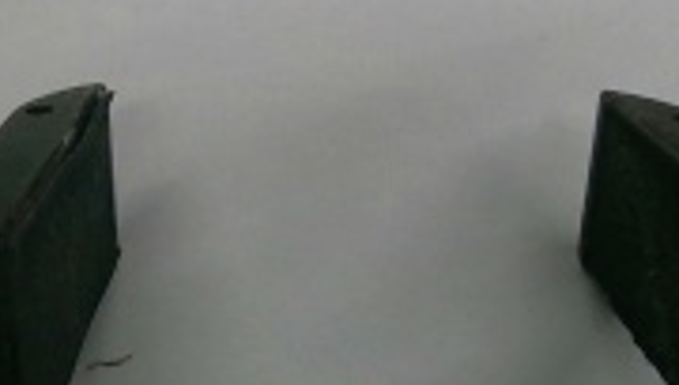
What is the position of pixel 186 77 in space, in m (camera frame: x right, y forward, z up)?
(-0.022, 0.117, 0.017)

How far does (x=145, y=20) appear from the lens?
121 mm

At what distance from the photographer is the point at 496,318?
0.107m

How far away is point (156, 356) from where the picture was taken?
101 mm

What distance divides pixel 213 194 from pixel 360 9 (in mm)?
38

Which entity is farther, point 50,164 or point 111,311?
point 111,311

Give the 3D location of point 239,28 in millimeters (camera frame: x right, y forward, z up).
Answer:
(-15, 122, 25)

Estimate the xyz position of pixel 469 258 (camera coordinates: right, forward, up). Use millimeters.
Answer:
(17, 110, -8)

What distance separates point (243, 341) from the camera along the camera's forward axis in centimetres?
10.3

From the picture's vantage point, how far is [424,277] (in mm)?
108

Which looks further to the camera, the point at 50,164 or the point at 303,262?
the point at 303,262

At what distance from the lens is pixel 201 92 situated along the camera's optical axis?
0.382 feet

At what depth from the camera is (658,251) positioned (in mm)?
85

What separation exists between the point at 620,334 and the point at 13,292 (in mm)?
76

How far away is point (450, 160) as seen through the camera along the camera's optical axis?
11.6cm

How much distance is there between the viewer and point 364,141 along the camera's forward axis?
11.6 centimetres

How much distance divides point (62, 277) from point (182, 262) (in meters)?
0.035

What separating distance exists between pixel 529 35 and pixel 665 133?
0.144 ft

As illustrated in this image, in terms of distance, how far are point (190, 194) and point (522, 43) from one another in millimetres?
55
